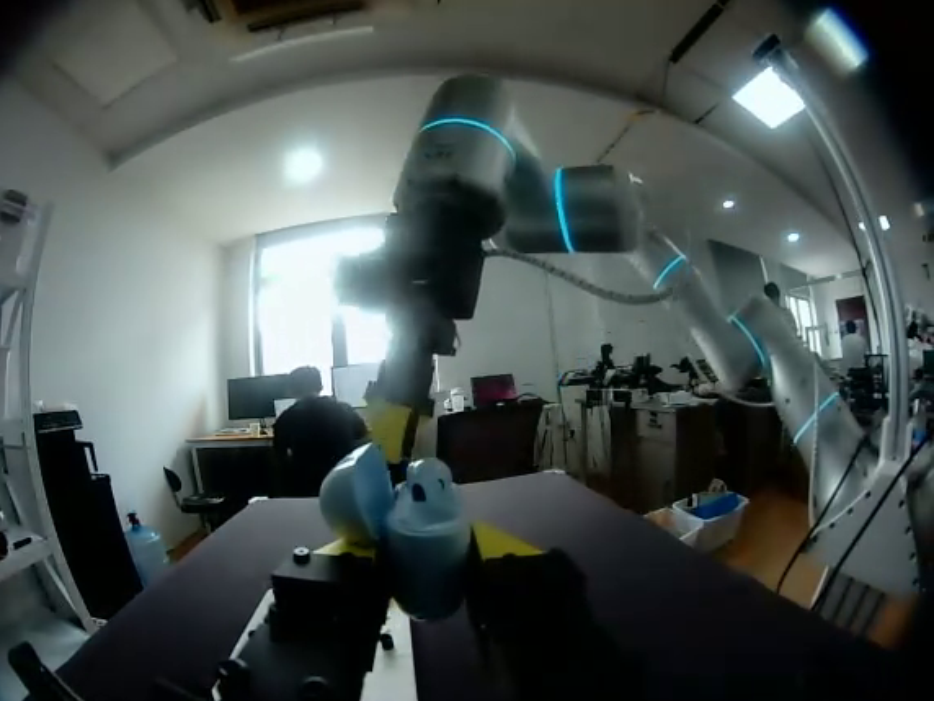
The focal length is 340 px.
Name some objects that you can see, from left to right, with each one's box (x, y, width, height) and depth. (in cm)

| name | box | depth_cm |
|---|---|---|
| black office chair | [163, 467, 67, 66] | 156.8 |
| wooden desk | [186, 431, 87, 61] | 199.4 |
| computer monitor | [227, 374, 62, 46] | 242.0 |
| computer monitor | [331, 363, 48, 46] | 241.3 |
| black office chair | [436, 399, 108, 85] | 128.3 |
| computer monitor | [470, 374, 48, 33] | 251.5 |
| white plastic basket | [647, 508, 53, 39] | 109.7 |

